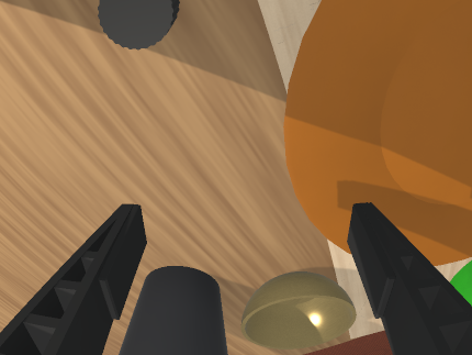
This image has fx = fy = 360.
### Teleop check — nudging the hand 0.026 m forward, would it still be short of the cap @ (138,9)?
yes

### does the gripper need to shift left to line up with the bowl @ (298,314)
no

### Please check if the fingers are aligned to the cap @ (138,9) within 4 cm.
no

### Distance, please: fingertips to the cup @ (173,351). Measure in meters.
0.133 m

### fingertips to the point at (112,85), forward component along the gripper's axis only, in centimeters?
7.9 cm

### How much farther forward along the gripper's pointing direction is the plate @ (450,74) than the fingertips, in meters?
0.075 m

